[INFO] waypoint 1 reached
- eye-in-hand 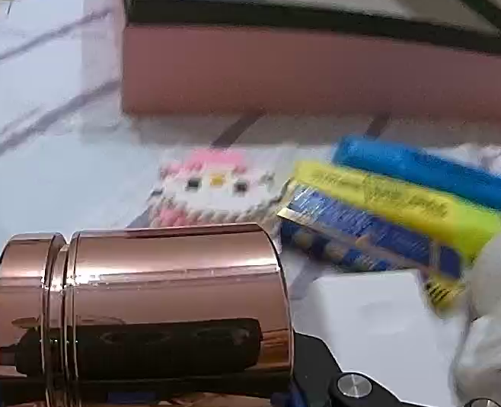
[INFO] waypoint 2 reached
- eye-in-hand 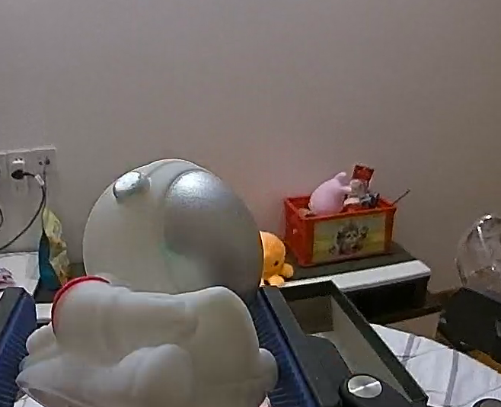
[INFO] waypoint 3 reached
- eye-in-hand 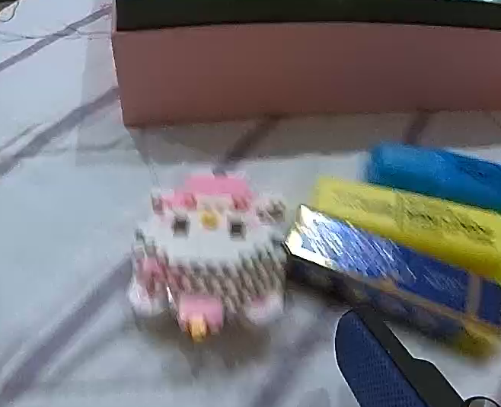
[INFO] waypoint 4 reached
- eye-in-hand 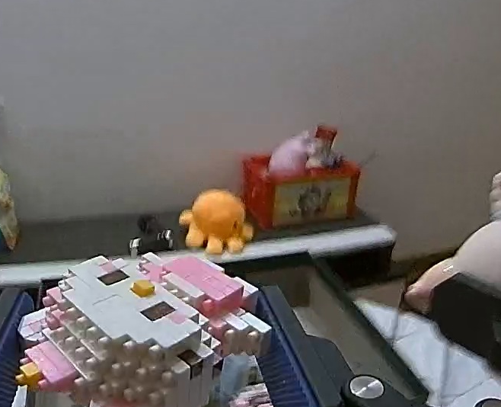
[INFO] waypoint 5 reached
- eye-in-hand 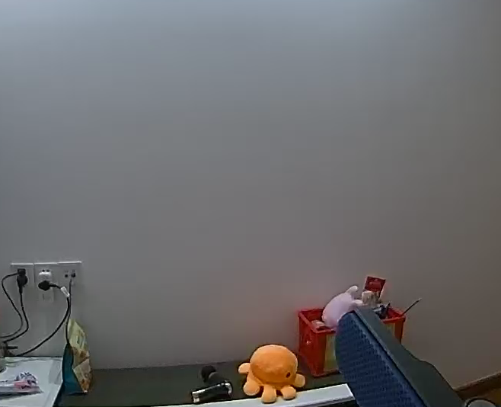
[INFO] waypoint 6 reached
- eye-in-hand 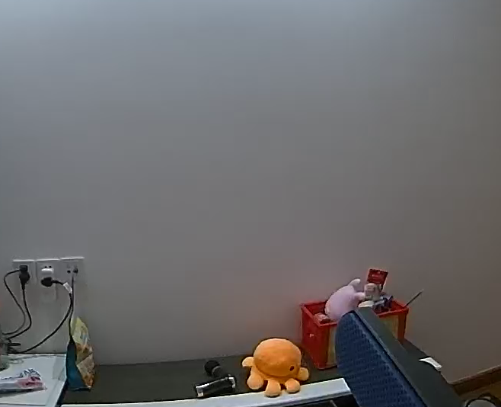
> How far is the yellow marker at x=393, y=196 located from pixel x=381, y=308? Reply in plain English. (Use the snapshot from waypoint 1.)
Pixel x=381, y=308 lies at a distance from the yellow marker at x=393, y=196 of about 7 cm.
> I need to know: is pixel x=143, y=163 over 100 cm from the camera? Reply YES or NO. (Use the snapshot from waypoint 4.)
YES
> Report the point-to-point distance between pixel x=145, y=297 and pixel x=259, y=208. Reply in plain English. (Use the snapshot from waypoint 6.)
Measured point to point, pixel x=145, y=297 and pixel x=259, y=208 are 48 cm apart.
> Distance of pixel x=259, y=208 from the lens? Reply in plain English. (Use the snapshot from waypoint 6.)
Measured from the camera, pixel x=259, y=208 is 157 cm away.
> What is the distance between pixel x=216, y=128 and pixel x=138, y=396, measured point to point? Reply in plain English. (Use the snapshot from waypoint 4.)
The Euclidean distance from pixel x=216, y=128 to pixel x=138, y=396 measures 140 cm.
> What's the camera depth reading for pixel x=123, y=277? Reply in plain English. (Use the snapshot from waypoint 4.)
The distance between the lens and pixel x=123, y=277 is 10 cm.
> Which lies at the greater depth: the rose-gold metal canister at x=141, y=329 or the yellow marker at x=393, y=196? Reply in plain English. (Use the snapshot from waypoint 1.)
Comparing how far the rose-gold metal canister at x=141, y=329 and the yellow marker at x=393, y=196 are from the camera, the farther is the yellow marker.
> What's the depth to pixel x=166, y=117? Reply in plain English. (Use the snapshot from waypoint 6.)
The camera depth at pixel x=166, y=117 is 149 cm.
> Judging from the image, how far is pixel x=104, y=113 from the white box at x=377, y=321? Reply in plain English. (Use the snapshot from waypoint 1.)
The distance separating pixel x=104, y=113 and the white box at x=377, y=321 is roughly 15 cm.
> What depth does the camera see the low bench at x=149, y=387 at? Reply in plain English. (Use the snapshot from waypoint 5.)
Along the camera's viewing axis, the low bench at x=149, y=387 is 138 cm out.
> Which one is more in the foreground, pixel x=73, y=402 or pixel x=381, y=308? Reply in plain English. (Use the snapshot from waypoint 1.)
Weighing pixel x=73, y=402 against pixel x=381, y=308 for camera distance, the nearer is pixel x=73, y=402.
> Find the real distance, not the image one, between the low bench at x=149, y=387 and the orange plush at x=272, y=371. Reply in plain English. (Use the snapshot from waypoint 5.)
The straight-line distance between the low bench at x=149, y=387 and the orange plush at x=272, y=371 is 39 cm.
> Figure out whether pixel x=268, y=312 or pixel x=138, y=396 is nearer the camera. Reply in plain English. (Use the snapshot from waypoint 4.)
In the comparison between pixel x=138, y=396 and pixel x=268, y=312, the closer to the camera is pixel x=138, y=396.
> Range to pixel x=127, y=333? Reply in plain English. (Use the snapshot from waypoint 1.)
The camera is separated from pixel x=127, y=333 by 8 cm.
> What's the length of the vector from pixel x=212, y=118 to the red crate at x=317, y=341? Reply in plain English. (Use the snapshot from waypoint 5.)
From pixel x=212, y=118 to the red crate at x=317, y=341 it is 79 cm.
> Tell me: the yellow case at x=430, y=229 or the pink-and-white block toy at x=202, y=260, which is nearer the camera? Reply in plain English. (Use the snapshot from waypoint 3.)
Between the pink-and-white block toy at x=202, y=260 and the yellow case at x=430, y=229, the nearer to the camera turns out to be the pink-and-white block toy.
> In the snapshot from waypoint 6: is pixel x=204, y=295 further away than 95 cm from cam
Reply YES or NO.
YES
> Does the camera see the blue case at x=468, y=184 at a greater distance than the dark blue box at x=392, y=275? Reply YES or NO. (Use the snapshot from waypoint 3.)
YES
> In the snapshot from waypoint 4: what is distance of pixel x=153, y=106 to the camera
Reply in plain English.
The depth of pixel x=153, y=106 is 136 cm.
